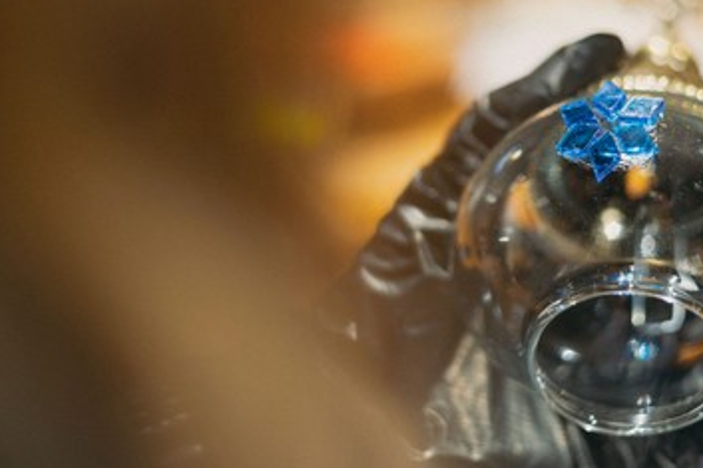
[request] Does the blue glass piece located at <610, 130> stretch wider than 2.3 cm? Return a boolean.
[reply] True
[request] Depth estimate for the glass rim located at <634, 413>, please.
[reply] 58.9 cm
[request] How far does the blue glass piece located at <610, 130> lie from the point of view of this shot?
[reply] 56.2 cm
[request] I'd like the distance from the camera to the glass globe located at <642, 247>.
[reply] 55.8 cm
